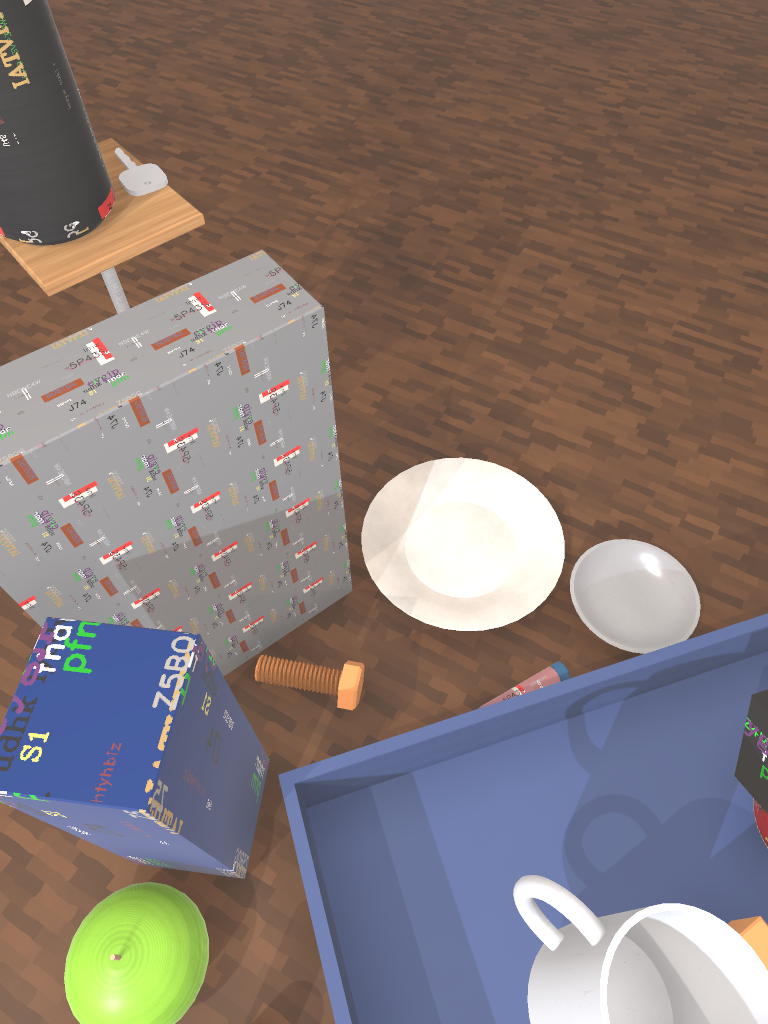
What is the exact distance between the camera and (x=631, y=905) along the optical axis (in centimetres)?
44.1

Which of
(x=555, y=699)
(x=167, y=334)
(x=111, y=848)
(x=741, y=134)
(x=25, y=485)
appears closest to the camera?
(x=25, y=485)

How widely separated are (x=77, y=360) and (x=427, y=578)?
1.098 feet

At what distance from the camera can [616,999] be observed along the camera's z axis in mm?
371

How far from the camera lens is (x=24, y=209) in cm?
36.4

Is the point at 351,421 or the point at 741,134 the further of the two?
the point at 741,134

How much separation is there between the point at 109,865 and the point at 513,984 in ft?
0.871

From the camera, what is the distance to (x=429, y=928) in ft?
1.427

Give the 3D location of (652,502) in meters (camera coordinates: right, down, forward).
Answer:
(0.236, -0.008, 0.614)

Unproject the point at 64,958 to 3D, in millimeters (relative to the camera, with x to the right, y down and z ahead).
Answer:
(-196, 275, 431)

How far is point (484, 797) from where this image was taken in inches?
18.79

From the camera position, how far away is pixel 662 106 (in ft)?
3.243

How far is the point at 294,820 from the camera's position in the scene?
40.3cm

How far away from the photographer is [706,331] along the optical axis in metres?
0.734

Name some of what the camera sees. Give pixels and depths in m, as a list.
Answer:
- bolt [314,678]: 0.505 m
- plate [463,544]: 0.588 m

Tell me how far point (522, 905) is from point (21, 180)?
1.464 feet

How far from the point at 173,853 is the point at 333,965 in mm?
103

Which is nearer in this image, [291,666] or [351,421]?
[291,666]
